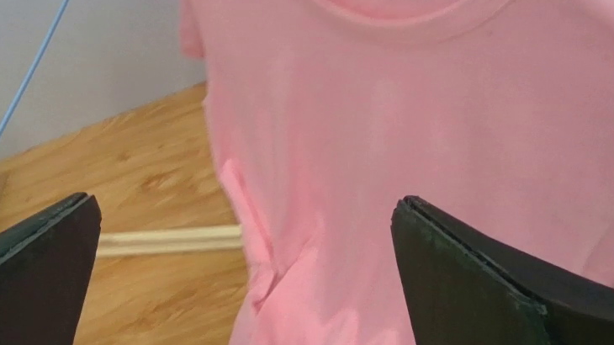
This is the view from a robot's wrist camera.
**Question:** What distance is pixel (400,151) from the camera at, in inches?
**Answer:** Its depth is about 15.9 in.

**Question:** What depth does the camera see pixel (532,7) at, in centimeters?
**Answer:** Roughly 28.1 cm from the viewpoint.

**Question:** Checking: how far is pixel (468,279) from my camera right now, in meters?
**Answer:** Around 0.103 m.

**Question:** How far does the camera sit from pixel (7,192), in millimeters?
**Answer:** About 753 mm from the camera.

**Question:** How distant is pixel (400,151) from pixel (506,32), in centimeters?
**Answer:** They're about 12.8 cm apart.

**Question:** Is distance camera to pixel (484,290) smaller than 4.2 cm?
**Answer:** no

